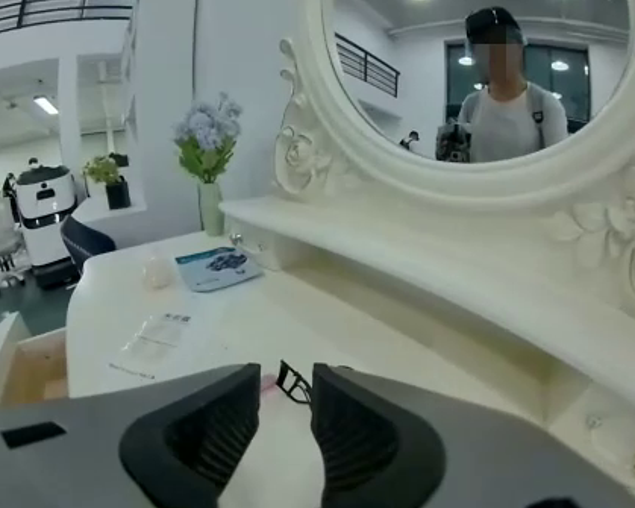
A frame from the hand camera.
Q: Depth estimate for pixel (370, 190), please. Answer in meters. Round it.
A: Roughly 0.33 m from the viewpoint.
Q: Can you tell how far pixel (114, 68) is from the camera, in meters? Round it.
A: Close to 1.78 m.
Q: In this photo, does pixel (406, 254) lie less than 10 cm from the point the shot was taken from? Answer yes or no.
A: no
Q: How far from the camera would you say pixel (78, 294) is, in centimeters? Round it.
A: Pixel (78, 294) sits about 24 cm away.
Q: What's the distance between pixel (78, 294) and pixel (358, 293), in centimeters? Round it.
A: It comes to 44 cm.
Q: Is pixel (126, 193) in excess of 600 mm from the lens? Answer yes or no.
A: yes
